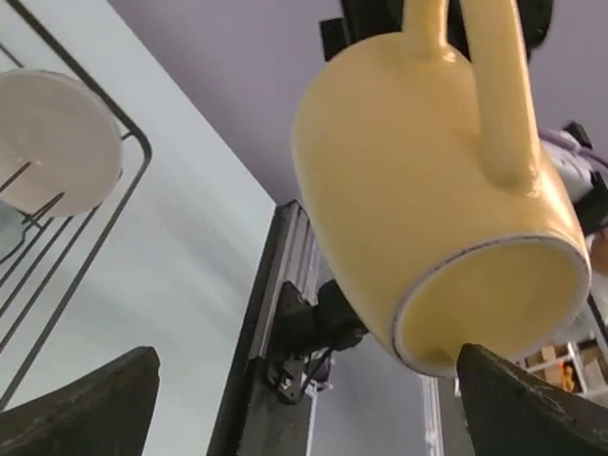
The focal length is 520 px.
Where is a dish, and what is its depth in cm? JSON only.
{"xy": [55, 126], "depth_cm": 41.4}
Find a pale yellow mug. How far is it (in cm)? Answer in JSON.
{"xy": [438, 206], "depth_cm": 12.6}
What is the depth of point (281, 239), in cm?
87.9
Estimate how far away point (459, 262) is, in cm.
12.2
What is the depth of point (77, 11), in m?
0.641
